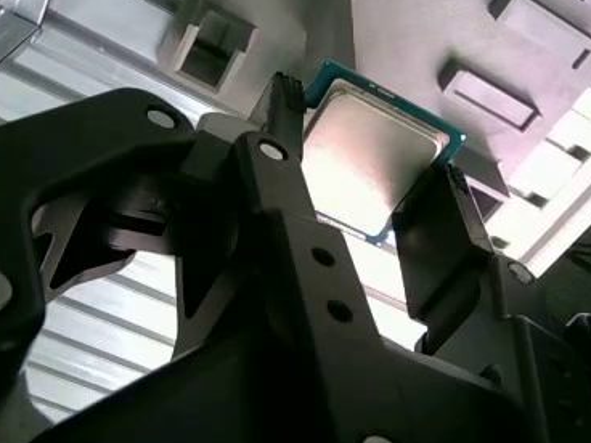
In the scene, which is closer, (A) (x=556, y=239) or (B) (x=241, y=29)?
(B) (x=241, y=29)

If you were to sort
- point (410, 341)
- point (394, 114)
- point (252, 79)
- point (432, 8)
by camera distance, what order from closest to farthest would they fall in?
point (394, 114) < point (432, 8) < point (252, 79) < point (410, 341)

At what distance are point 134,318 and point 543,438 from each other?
0.429 metres

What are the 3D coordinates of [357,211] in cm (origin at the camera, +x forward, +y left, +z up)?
(16.3, -1.6, 0.3)

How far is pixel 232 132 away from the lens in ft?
0.414

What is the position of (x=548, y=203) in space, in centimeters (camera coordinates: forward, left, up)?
(40.5, -16.4, 1.2)

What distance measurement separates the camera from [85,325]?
19.03 inches

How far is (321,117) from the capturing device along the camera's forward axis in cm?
15.1

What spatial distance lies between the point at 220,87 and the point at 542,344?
248 mm

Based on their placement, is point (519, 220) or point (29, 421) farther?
point (519, 220)

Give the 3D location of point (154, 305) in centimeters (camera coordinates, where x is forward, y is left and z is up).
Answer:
(47.0, 10.2, -6.1)

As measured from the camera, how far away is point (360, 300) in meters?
0.087

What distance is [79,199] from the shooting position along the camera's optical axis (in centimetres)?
9.6

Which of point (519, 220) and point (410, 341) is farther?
point (410, 341)

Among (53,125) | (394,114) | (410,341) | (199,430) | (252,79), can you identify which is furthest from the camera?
(410,341)

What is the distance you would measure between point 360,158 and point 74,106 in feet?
0.244

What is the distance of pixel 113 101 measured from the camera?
10.9cm

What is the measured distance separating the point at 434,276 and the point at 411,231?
0.022 meters

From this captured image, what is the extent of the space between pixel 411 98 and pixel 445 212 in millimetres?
225

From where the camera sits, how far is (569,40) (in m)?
0.323

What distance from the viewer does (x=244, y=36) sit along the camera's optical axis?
0.330 m

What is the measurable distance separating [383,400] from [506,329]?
0.038 m

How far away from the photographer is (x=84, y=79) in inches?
14.49
